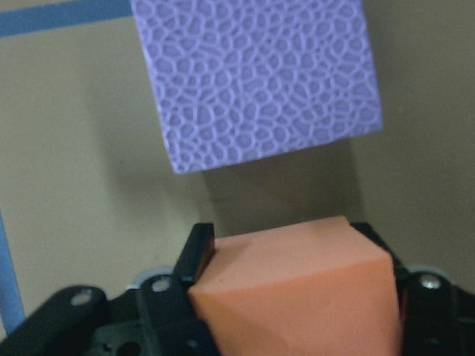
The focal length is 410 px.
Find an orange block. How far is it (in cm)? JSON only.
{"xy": [305, 289], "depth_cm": 10.6}
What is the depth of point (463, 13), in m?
0.173
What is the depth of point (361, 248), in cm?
12.0
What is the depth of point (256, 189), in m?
0.177
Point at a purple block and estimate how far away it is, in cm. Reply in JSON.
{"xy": [250, 20], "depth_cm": 10.6}
